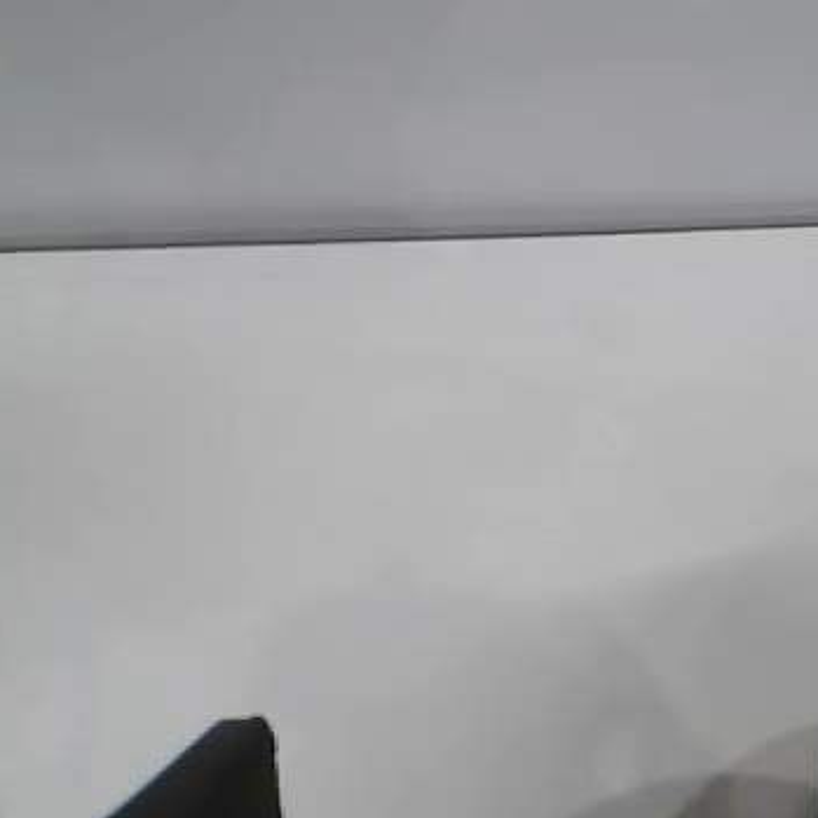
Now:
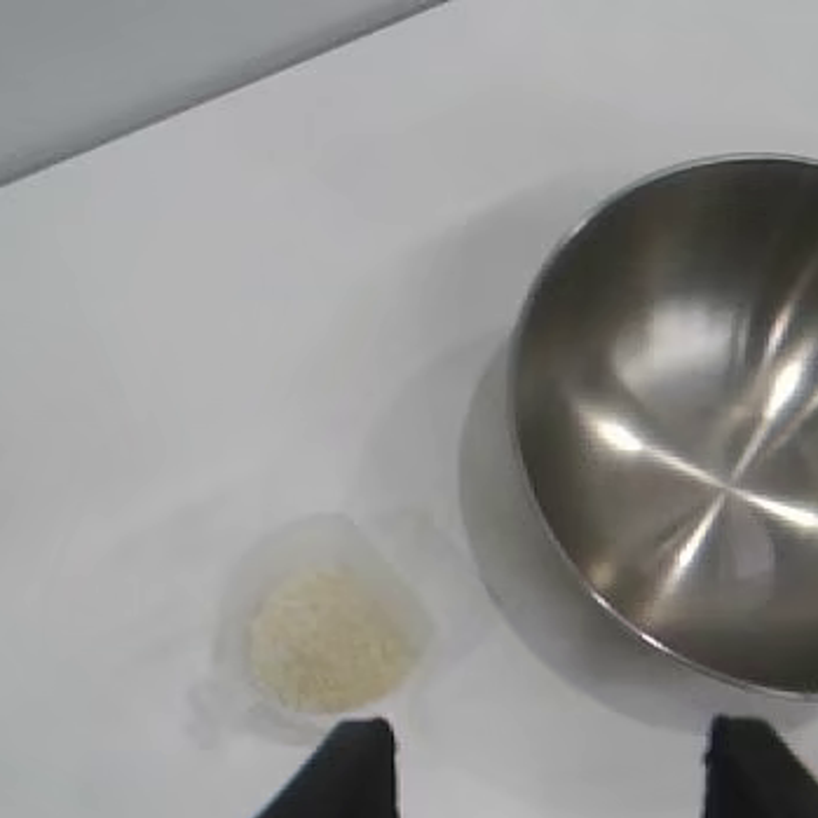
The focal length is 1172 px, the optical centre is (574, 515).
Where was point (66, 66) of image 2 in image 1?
[95, 160]
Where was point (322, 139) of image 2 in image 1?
[465, 423]
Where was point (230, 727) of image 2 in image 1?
out of view
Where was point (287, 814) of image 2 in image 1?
on the gripper
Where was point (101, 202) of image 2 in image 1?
[68, 411]
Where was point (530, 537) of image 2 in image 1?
out of view
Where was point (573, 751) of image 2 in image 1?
out of view
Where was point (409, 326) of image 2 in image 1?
[536, 794]
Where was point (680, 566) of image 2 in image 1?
out of view
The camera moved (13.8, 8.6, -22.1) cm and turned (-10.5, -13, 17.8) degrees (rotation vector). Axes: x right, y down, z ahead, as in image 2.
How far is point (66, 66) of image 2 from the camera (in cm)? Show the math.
In image 1: (95, 160)
Lens distortion: small
Corrected for the turn = (95, 160) rotated by (10.5, 13, -17.8) degrees = (246, 75)
Shift in x = 246 - 66 = 180 px
Pixels from centre = 246 - 574 = -328 px
Depth = (focal length × move right - pixels from centre × move ahead) / shift = (1172 × 13.8 - (-328) × (-22.1)) / 180 = (16173.6 - 7248.8) / 180 = 8924.8 / 180 = 49.6 cm
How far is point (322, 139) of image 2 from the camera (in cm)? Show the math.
In image 1: (465, 423)
Lens distortion: small
Corrected for the turn = (465, 423) rotated by (10.5, 13, -17.8) degrees = (671, 201)
Shift in x = 671 - 322 = 349 px
Pixels from centre = 671 - 574 = 97 px
Depth = (focal length × move right - pixels from centre × move ahead) / shift = (1172 × 13.8 - 97 × (-22.1)) / 349 = (16173.6 - (-2143.7)) / 349 = 18317.3 / 349 = 52.5 cm
